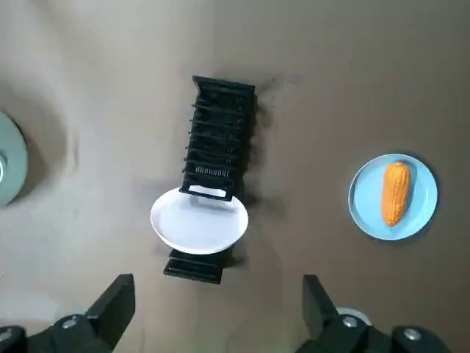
**how long is the corn
(in centimeters) Answer in a sentence.**
At full length, the corn measures close to 13.3 cm.

**Can you tell how far the corn is from the camera in centimeters? Answer in a sentence.**
From where the picture was taken, the corn is about 56.8 cm away.

